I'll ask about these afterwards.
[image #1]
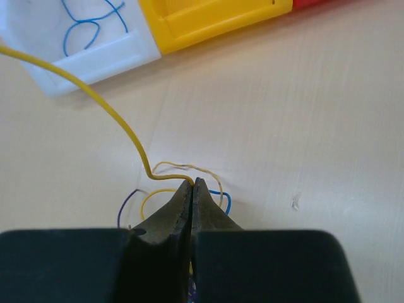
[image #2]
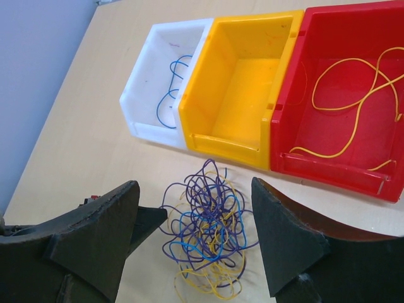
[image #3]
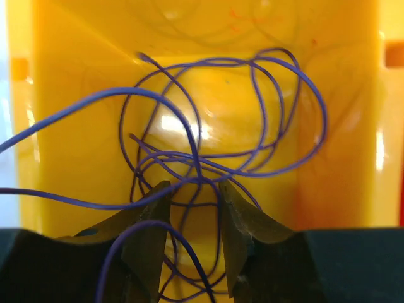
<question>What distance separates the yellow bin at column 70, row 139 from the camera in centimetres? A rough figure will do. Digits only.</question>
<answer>9</answer>
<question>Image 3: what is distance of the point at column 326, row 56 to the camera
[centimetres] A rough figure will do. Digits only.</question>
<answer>10</answer>
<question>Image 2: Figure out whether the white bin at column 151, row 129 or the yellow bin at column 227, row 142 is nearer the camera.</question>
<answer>yellow bin</answer>
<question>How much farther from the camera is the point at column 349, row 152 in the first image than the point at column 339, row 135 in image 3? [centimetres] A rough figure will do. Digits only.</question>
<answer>11</answer>
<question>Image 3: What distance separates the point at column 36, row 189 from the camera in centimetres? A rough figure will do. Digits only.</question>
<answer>8</answer>
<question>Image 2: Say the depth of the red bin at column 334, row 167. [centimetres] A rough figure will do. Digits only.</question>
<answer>24</answer>
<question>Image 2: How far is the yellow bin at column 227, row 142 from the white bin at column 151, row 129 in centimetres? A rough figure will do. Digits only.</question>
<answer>13</answer>
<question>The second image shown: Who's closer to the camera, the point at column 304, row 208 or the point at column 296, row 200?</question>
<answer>point at column 304, row 208</answer>
